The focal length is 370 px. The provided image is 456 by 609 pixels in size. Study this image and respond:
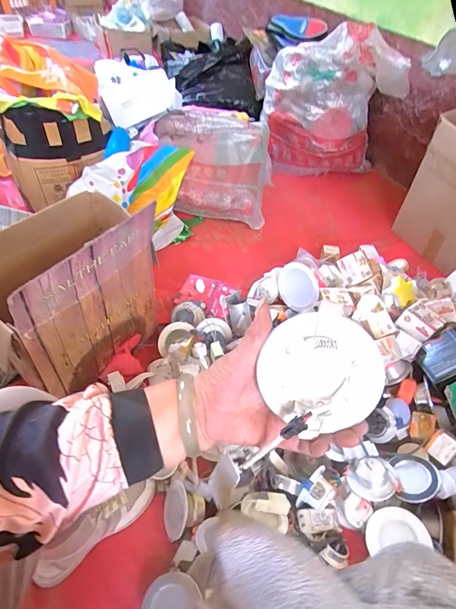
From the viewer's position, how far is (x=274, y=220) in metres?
1.472

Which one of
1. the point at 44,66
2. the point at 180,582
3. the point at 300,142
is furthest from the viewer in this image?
the point at 300,142

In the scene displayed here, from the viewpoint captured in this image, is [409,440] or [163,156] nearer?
[409,440]

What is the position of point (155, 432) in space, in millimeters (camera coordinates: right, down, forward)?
(-63, 111, 324)

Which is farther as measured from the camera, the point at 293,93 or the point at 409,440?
the point at 293,93

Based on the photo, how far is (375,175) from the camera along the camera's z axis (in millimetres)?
1667

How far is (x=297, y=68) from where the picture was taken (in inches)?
52.42

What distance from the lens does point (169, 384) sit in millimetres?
342

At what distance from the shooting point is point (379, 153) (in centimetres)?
174.2

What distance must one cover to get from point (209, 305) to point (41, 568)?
2.144 ft

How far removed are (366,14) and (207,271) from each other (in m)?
1.313

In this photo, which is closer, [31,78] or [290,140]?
[31,78]

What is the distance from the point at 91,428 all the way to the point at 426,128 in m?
1.756

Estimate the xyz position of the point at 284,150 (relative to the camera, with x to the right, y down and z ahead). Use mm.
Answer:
(235, -640, 1556)

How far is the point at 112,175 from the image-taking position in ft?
3.929

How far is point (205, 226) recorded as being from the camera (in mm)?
1383

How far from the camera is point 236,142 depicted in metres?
1.302

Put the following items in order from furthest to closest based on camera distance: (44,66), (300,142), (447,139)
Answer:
(300,142) > (44,66) > (447,139)

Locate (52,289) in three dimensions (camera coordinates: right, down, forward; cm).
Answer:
(-27.0, -2.2, 57.5)

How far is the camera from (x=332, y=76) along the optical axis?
1302mm

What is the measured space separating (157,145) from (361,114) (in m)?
0.797

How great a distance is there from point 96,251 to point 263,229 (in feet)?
2.838

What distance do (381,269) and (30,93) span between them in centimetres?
123.0
